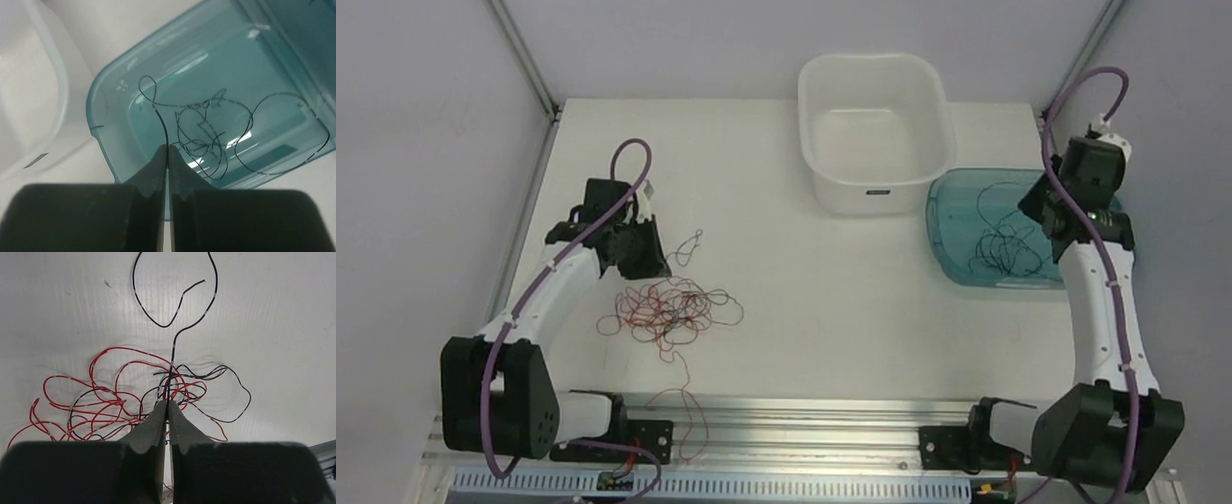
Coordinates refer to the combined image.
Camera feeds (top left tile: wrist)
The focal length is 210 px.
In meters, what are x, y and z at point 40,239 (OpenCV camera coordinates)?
(-0.018, 0.016, 0.029)

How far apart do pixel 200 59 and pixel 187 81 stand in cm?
4.4

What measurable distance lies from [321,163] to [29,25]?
616 mm

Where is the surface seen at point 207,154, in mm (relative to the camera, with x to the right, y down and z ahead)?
(67, 44, 350)

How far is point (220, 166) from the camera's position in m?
0.342

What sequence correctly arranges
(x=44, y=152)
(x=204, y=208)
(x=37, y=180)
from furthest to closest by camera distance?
(x=37, y=180) > (x=44, y=152) > (x=204, y=208)

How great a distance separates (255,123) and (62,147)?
0.318 metres

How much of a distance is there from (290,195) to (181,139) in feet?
1.083

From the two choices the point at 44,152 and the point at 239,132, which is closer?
the point at 44,152

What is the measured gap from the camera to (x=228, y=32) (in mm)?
349

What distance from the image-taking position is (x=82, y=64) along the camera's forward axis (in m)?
0.381

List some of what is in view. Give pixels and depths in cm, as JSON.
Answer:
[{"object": "teal bin", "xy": [173, 58], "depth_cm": 35.8}]

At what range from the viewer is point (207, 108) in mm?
354

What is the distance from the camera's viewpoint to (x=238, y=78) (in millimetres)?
345

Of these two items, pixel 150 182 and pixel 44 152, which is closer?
pixel 150 182

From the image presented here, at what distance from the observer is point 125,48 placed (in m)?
0.399

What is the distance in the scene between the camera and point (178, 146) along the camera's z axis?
1.194 ft

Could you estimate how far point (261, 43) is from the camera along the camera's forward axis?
1.109 feet
